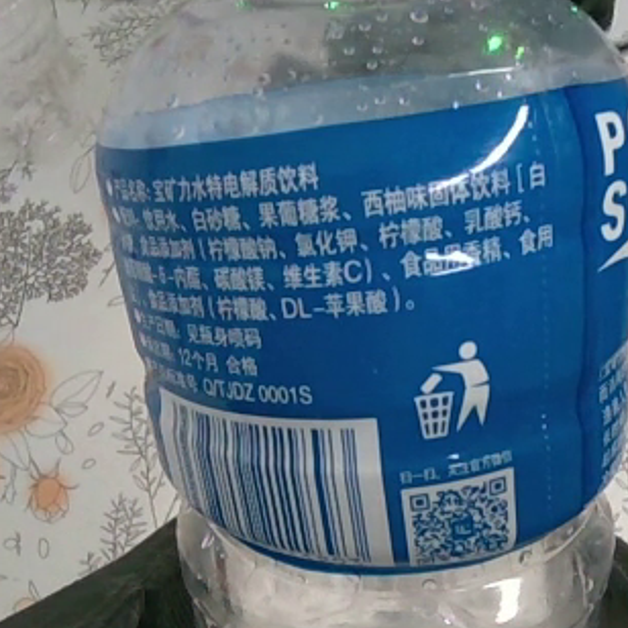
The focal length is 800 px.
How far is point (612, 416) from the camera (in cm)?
9.0
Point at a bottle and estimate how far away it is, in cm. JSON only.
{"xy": [374, 153], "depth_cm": 6.7}
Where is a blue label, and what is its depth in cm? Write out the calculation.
Pixel: (382, 310)
Edge pixels: (368, 123), (426, 565)
Apparent size = sqrt((426 - 368)^2 + (565 - 123)^2) = 446 px
Real size ≈ 4.3 cm
Depth = focal length * real size / apparent size = 800 * 4.3 / 446 = 7.7 cm
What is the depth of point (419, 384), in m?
0.074
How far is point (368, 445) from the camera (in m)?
0.076
